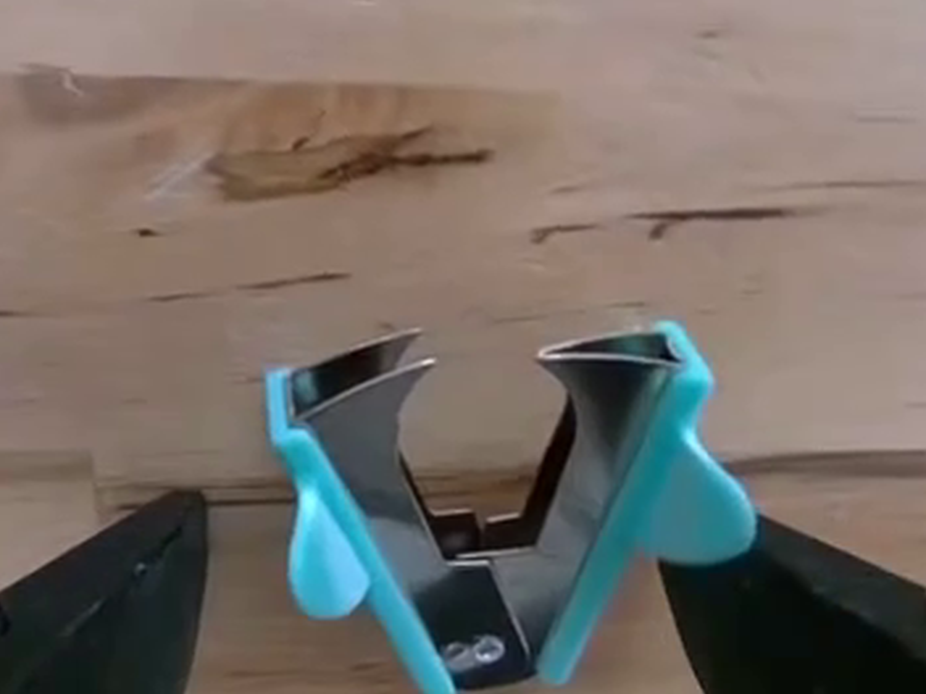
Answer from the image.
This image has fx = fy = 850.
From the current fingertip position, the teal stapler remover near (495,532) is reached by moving 0.007 metres to the right, 0.003 metres down and 0.002 metres forward.
